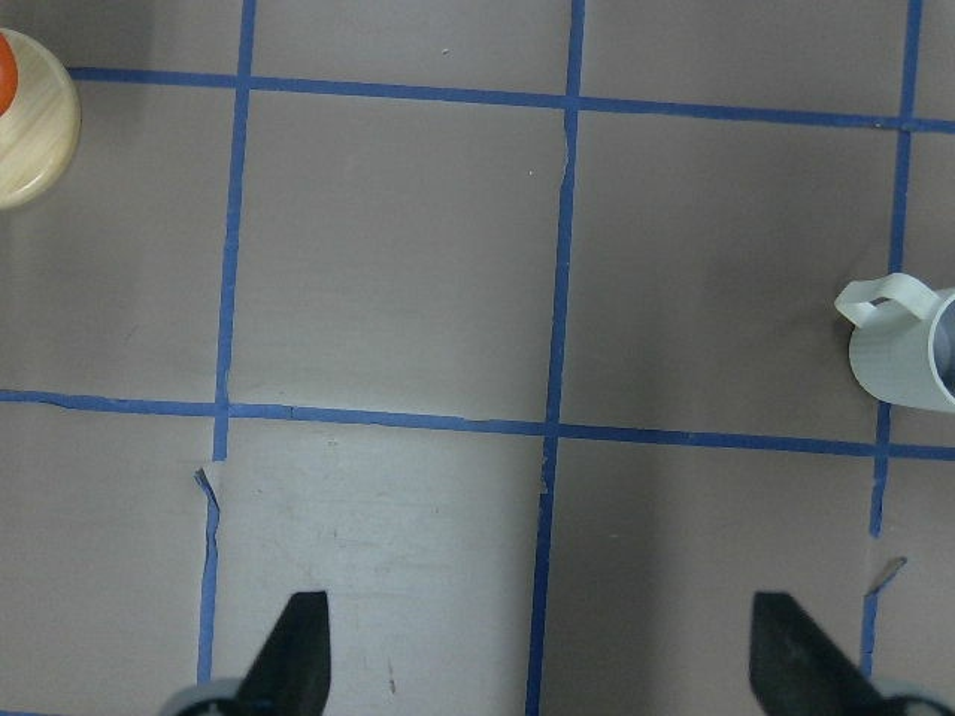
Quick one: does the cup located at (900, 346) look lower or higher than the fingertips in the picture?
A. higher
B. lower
A
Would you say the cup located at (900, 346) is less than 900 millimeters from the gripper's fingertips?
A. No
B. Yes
B
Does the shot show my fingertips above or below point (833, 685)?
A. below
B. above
B
